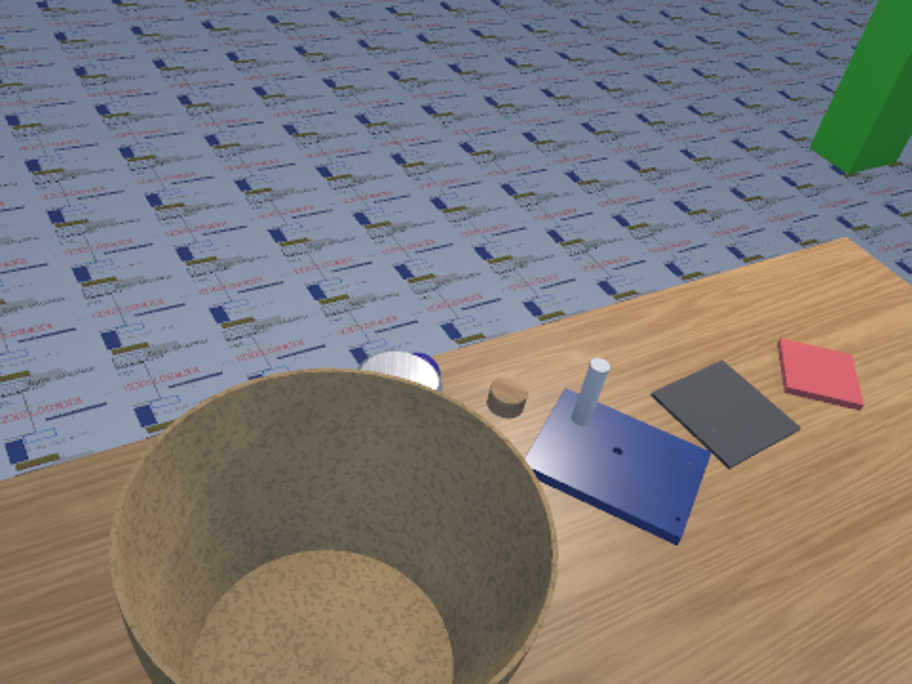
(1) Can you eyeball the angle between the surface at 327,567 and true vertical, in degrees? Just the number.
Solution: 90
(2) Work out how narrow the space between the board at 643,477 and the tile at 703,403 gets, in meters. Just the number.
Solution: 0.009
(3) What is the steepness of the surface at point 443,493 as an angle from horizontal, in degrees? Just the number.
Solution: 77
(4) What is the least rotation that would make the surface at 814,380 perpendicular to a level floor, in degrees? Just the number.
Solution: 90
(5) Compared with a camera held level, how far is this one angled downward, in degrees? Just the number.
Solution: 41
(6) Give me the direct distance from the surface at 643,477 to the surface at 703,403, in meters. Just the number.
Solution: 0.134
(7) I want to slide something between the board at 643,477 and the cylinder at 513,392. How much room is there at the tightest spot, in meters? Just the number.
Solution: 0.024
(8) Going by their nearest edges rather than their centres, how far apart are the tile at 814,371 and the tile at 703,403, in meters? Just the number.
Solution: 0.028
